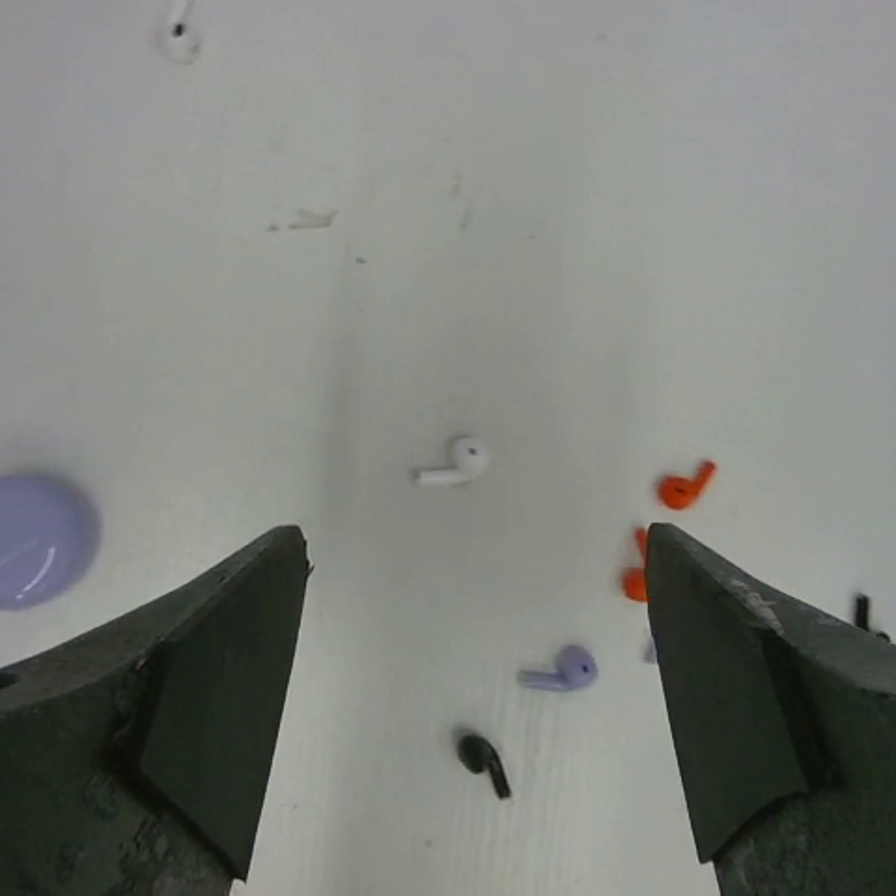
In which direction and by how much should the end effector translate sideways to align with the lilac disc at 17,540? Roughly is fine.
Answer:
left 16 centimetres
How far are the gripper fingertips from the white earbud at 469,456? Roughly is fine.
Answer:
17 centimetres
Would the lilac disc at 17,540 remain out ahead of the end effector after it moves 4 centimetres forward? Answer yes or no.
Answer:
yes
